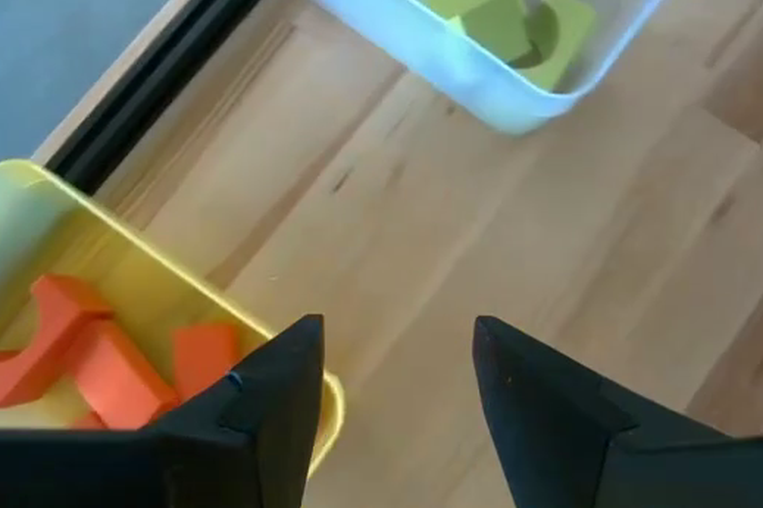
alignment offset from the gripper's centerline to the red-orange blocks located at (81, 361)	6.0 inches to the left and 2.9 inches down
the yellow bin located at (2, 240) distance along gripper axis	4.9 inches
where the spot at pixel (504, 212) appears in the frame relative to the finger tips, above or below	above
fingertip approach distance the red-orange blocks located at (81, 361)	4.2 inches
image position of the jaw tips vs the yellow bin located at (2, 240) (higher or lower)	lower
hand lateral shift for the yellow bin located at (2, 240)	7.4 inches to the left
